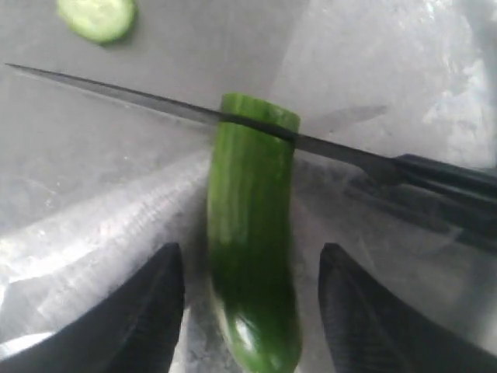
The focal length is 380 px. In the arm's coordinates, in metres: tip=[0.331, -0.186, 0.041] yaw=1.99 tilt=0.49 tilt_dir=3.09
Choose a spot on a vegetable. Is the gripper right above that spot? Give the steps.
Vegetable: pixel (252, 257)
Spot straight below the gripper: (252, 271)
Error right in the image: about -0.003 m
Error up in the image: about 0.006 m
Image right, in the arm's axes = (cos(yaw), sin(yaw)) = (cos(1.99), sin(1.99)) = (-0.407, 0.913)
Image up, in the arm's axes = (-sin(yaw), cos(yaw)) = (-0.913, -0.407)
Move = error right * image right + error up * image up = -0.003 * (-0.407, 0.913) + 0.006 * (-0.913, -0.407) = (-0.004, -0.005) m
New position = tip + move = (0.331, -0.186) + (-0.004, -0.005) = (0.327, -0.191) m
Length of the move = sqrt((-0.004)^2 + (-0.005)^2) = 0.006 m
Lined up (within 0.02 m)? 0.006 < 0.02, so yes
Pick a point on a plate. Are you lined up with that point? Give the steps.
Plate: pixel (93, 194)
Spot straight below the gripper: (252, 271)
Error right in the image: about -0.049 m
Error up in the image: about 0.024 m
Image right, in the arm's axes = (cos(yaw), sin(yaw)) = (cos(1.99), sin(1.99)) = (-0.407, 0.913)
Image up, in the arm's axes = (-sin(yaw), cos(yaw)) = (-0.913, -0.407)
Move = error right * image right + error up * image up = -0.049 * (-0.407, 0.913) + 0.024 * (-0.913, -0.407) = (-0.002, -0.055) m
New position = tip + move = (0.331, -0.186) + (-0.002, -0.055) = (0.329, -0.241) m
Length of the move = sqrt((-0.002)^2 + (-0.055)^2) = 0.055 m
Lined up (within 0.02 m)? 0.055 >= 0.02, so no
